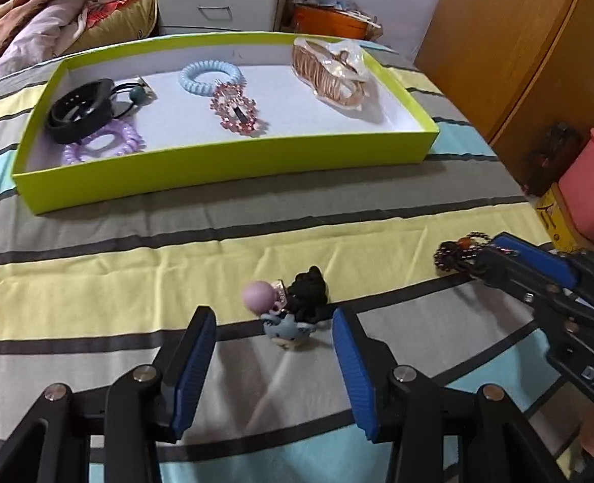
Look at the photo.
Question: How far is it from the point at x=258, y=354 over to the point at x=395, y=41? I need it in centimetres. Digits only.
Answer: 150.4

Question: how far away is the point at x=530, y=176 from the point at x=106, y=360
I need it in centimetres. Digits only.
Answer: 98.6

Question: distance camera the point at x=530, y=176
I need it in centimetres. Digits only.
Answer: 69.8

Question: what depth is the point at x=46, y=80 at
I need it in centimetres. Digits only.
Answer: 20.7

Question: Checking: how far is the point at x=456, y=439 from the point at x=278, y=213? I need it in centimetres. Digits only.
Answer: 16.2

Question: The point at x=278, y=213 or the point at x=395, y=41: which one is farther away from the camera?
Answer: point at x=395, y=41

